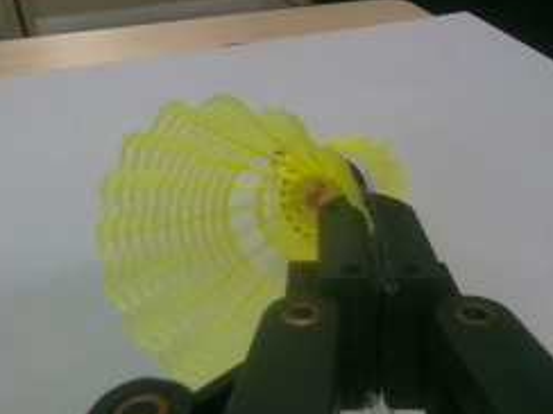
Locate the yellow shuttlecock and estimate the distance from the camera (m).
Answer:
column 207, row 240, 0.157 m
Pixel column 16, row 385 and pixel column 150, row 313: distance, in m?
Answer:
Around 0.074 m.
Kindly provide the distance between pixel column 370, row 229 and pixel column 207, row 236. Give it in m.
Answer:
0.074 m
